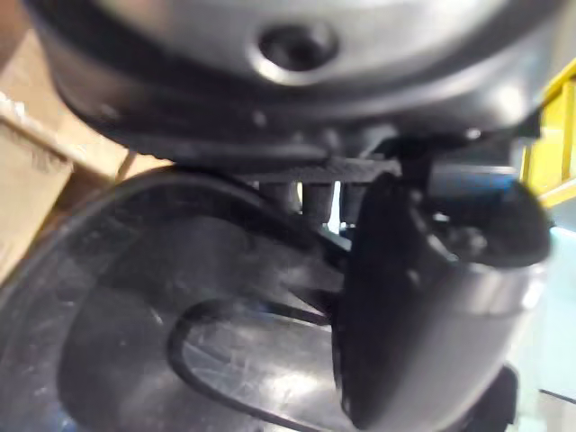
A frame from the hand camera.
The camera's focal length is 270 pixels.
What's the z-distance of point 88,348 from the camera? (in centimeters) 10.3 cm
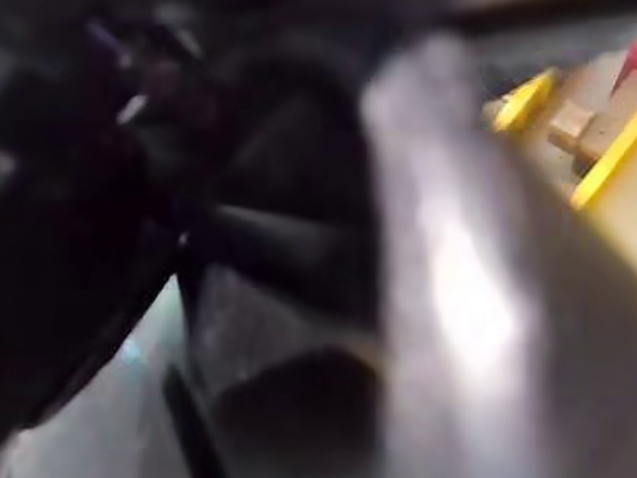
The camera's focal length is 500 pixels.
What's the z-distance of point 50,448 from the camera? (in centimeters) 8.8 cm
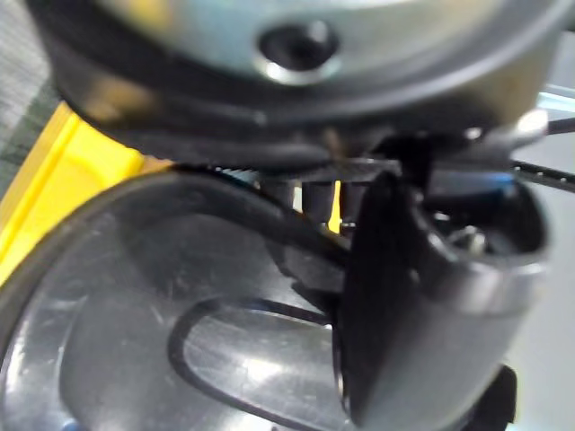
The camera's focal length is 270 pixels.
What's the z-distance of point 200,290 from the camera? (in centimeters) 8.9 cm
